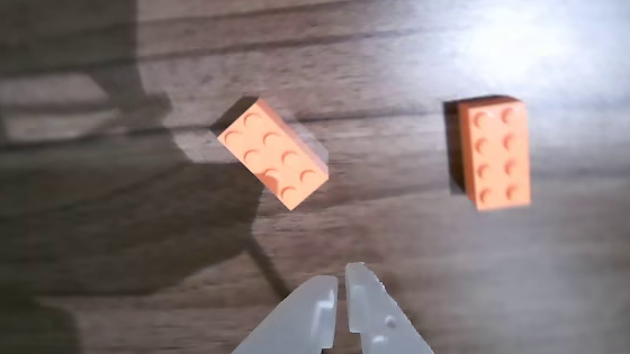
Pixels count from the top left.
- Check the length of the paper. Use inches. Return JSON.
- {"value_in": null}
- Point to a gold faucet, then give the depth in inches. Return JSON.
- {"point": null, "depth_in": null}
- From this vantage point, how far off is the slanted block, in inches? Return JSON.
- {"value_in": 4.5}
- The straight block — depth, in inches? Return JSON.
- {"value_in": 4.5}
